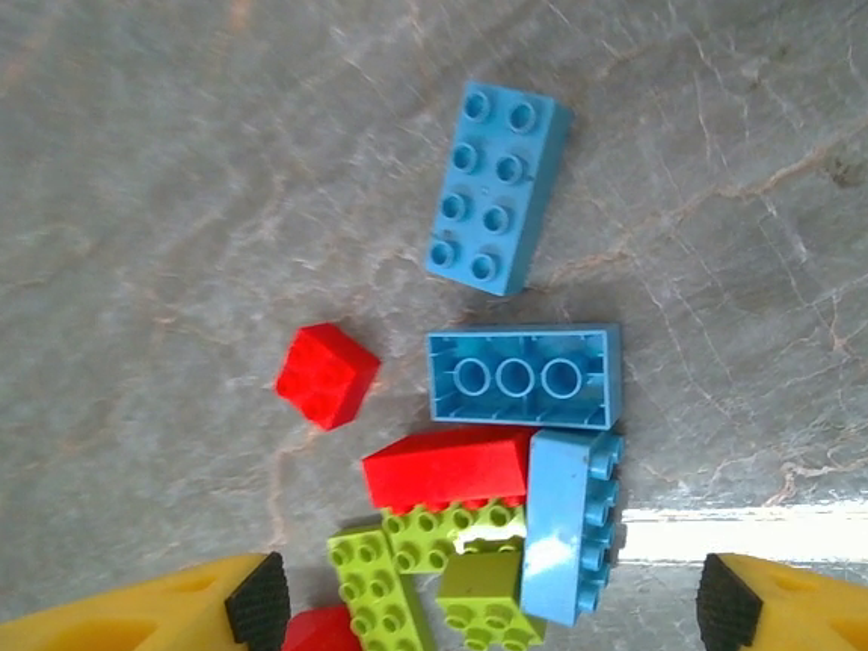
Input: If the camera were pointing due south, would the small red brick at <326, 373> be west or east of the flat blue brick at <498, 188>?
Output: east
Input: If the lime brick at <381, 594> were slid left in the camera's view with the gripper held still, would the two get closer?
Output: no
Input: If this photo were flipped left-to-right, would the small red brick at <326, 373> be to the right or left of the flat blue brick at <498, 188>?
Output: right
